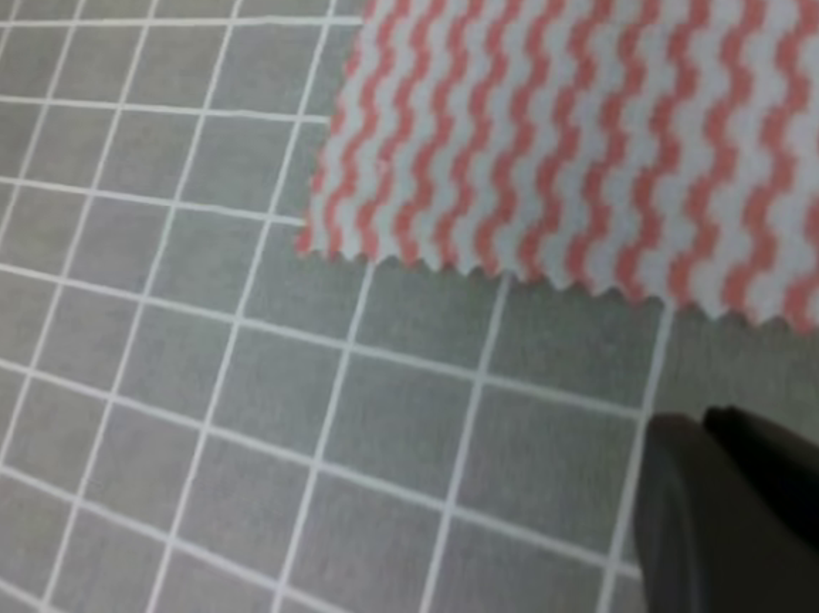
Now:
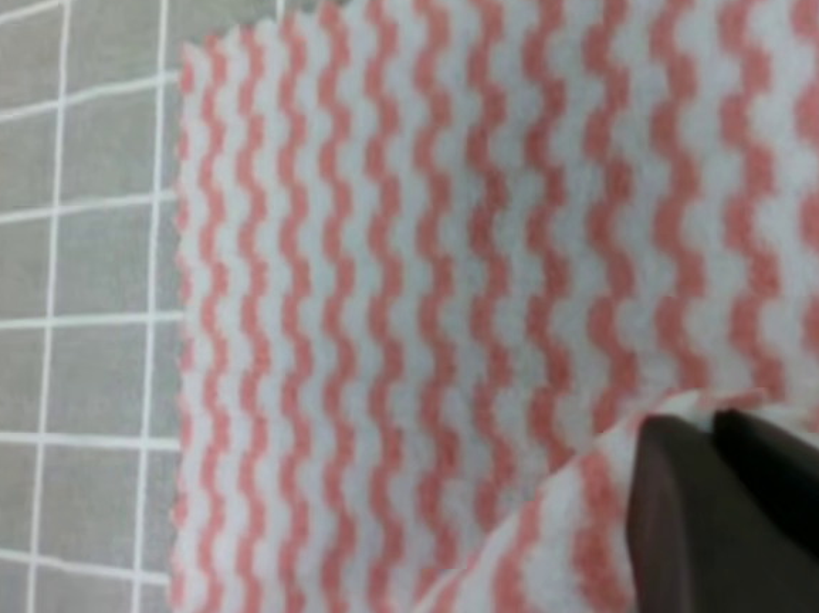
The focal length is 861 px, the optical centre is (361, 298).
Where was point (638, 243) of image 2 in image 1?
out of view
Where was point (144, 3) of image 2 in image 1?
out of view
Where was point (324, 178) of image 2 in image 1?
out of view
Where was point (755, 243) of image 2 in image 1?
out of view
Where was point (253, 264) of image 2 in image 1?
out of view
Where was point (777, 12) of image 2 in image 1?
out of view
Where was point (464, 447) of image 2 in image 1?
[618, 5]
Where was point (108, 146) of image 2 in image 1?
out of view
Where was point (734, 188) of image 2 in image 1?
out of view
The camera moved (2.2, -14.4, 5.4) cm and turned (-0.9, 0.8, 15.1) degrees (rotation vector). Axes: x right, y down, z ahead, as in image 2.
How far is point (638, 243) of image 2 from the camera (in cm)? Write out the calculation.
In image 1: out of view, so can't triangulate
Depth by eye ≈ 18.9 cm
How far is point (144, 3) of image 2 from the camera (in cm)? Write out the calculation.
In image 1: out of view, so can't triangulate
Depth by eye ≈ 28.6 cm
